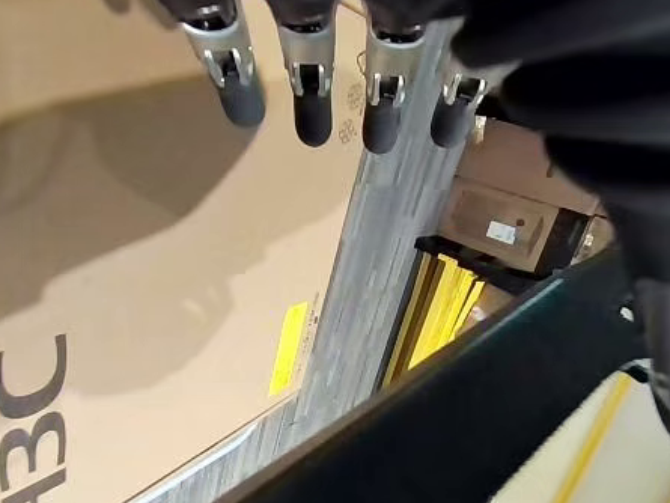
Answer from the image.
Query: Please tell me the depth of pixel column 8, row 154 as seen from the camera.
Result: 22.3 centimetres
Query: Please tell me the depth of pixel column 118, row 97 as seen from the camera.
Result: 25.0 centimetres
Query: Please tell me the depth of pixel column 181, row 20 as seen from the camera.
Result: 10.8 centimetres
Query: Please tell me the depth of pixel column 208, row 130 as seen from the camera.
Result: 30.4 centimetres
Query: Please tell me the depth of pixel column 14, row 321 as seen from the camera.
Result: 25.1 centimetres
